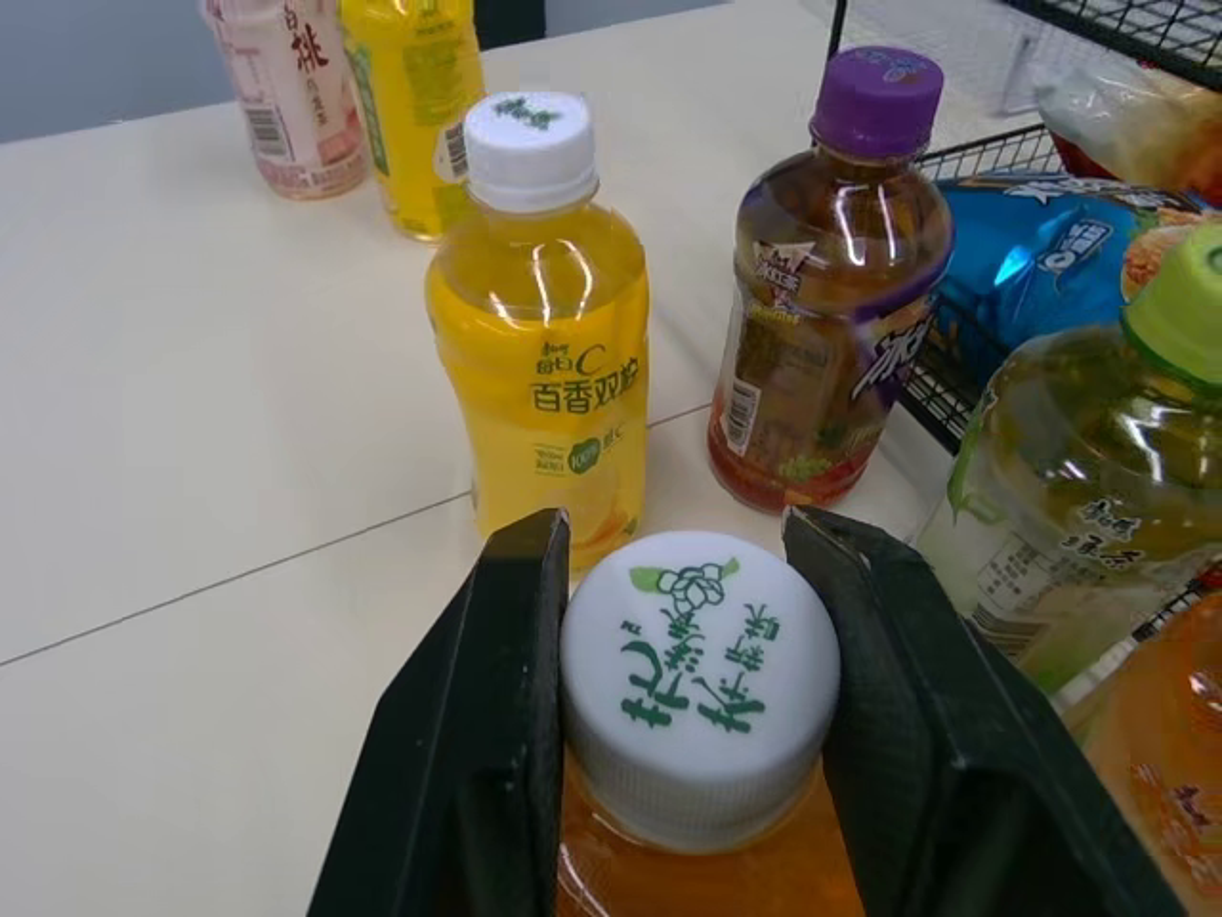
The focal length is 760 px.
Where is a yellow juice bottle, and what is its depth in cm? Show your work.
Position in the image: (541, 363)
Opposite edges: (432, 334), (646, 334)
Apparent size = 646 − 432 = 214 px
Actual size ≈ 5.6 cm
Depth = focal length × actual size / apparent size = 760 × 5.6 / 214 = 19.9 cm
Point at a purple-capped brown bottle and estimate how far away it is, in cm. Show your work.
Position in the image: (833, 285)
Opposite edges: (733, 267), (932, 293)
Apparent size = √((932 − 733)² + (293 − 267)²) = 201 px
Actual size ≈ 5.7 cm
Depth = focal length × actual size / apparent size = 760 × 5.7 / 201 = 21.6 cm
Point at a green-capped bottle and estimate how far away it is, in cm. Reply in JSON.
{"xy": [1070, 476], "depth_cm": 15.6}
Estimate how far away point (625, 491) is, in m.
0.24
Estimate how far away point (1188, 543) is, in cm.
14.9
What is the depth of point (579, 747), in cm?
7.7
